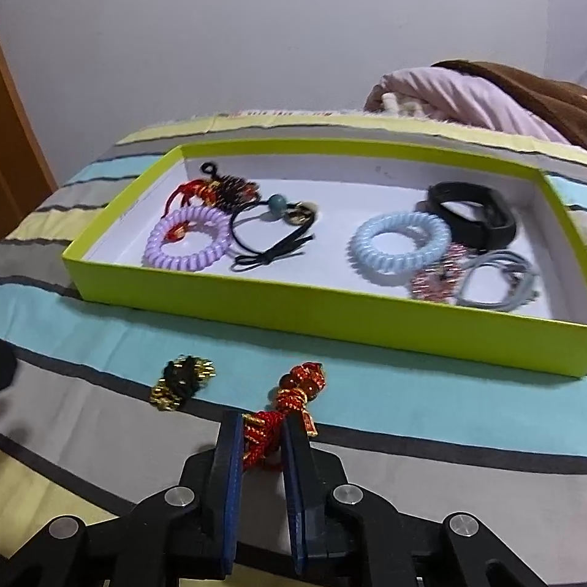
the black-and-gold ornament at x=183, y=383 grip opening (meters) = 0.017
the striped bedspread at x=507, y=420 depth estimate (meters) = 0.124
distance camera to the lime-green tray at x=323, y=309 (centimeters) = 15.0
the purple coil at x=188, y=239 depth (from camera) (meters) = 0.234
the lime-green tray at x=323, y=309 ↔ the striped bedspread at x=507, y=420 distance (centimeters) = 9.0
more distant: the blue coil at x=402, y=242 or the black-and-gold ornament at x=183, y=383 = blue coil
